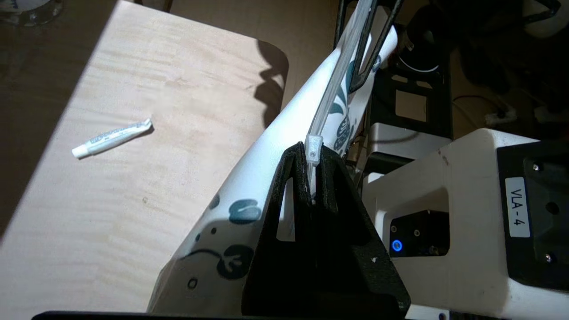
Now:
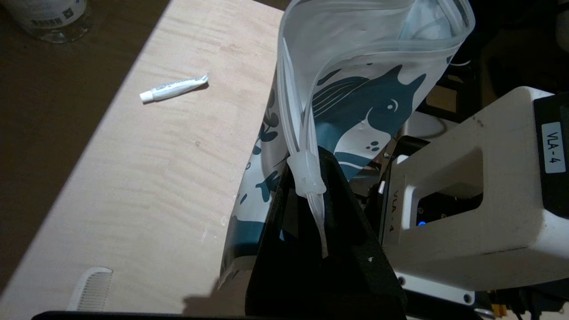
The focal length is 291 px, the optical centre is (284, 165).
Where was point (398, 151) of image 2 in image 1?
[369, 168]
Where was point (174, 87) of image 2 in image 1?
[112, 138]
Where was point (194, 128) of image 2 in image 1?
[140, 182]
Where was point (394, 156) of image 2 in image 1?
[365, 173]
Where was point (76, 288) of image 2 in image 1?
out of view
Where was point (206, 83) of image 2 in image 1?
[150, 128]
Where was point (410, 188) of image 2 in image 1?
[381, 213]
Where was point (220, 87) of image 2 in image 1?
[167, 130]
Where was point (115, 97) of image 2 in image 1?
[44, 154]
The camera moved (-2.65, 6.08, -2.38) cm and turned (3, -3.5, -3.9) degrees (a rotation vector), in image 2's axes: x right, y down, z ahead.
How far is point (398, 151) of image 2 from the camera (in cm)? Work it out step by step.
Match in image 1: (369, 168)
Lens distortion: small
With the camera's turn undone = (369, 168) rotated by (-3, 3.5, 3.9) degrees = (388, 190)
Disparity in y = 190 − 151 = 39 px
Pixels from centre = 190 − 165 = 25 px
Depth = (focal length × move down − pixels from centre × move ahead) ÷ disparity = (291 × 6.08 − 25 × (-2.38)) ÷ 39 = (1769.28 − (-59.5)) ÷ 39 = 1828.78 ÷ 39 = 46.9 cm
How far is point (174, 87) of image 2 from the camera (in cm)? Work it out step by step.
Match in image 1: (112, 138)
Lens distortion: small
With the camera's turn undone = (112, 138) rotated by (-3, 3.5, 3.9) degrees = (137, 143)
Disparity in y = 143 − 87 = 56 px
Pixels from centre = 143 − 165 = -22 px
Depth = (focal length × move down − pixels from centre × move ahead) ÷ disparity = (291 × 6.08 − (-22) × (-2.38)) ÷ 56 = (1769.28 − 52.36) ÷ 56 = 1716.92 ÷ 56 = 30.7 cm
